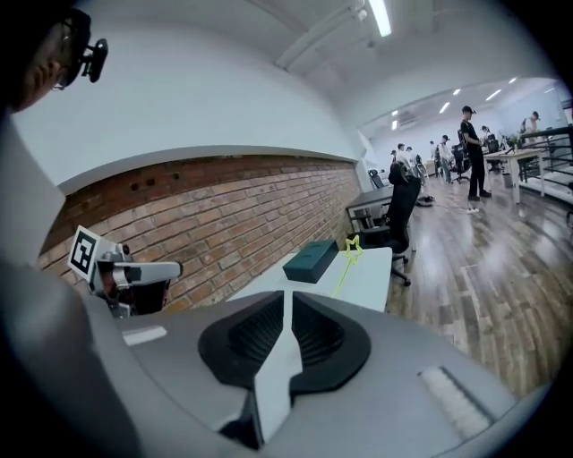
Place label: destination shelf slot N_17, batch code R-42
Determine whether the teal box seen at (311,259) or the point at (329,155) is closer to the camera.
the teal box seen at (311,259)
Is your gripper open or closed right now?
It looks closed.
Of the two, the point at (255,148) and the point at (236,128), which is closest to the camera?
the point at (236,128)
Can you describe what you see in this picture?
My wide-angle camera shows a gripper in front of a white table with a dark teal box and a yellow-green star-topped stick, beside a brick wall in a large room with wooden flooring, office chairs and several people in the background.
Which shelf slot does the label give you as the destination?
Slot N_17
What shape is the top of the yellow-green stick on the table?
It is shaped like a star.
